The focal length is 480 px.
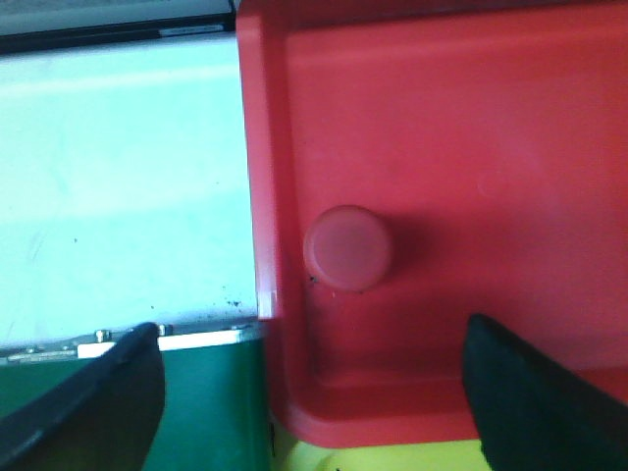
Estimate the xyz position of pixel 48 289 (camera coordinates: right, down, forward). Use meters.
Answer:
(-0.154, 0.039, 0.286)

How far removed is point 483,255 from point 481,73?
0.109 m

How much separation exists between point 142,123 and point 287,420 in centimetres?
19.1

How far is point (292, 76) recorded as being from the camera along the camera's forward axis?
0.964 ft

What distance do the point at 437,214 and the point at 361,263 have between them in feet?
0.315

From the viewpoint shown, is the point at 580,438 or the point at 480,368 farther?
the point at 480,368

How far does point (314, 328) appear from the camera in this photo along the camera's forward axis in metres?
0.275

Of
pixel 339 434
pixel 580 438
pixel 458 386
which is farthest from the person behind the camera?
pixel 458 386

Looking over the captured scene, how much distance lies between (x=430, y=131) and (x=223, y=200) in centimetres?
13.0

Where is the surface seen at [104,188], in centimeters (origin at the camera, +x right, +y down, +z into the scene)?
(-12.4, -2.1, 29.2)

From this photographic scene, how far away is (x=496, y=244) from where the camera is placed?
0.279 m

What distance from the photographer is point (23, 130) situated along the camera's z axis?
11.72 inches

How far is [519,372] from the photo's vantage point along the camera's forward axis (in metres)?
0.088

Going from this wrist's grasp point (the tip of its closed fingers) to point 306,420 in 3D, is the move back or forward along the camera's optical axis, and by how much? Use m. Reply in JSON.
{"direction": "forward", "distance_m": 0.123}

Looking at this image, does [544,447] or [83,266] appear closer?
[544,447]

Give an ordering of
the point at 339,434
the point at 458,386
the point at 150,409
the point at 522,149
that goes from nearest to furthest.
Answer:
the point at 150,409, the point at 339,434, the point at 458,386, the point at 522,149

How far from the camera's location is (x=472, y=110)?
0.946ft

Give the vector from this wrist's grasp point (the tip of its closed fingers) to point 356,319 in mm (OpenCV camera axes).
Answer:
(23, 22, 158)

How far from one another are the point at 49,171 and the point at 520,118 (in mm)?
283

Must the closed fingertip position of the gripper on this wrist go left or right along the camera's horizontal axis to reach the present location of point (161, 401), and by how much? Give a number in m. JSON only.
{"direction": "left", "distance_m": 0.036}

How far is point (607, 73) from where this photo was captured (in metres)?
0.288

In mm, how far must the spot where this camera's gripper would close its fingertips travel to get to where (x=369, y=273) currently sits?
92

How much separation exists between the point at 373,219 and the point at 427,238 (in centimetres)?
8.5

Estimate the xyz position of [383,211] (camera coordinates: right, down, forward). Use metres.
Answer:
(0.042, -0.007, 0.284)

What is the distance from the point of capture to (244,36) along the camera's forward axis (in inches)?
10.50

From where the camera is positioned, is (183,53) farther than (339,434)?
Yes

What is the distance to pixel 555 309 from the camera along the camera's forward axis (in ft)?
0.896
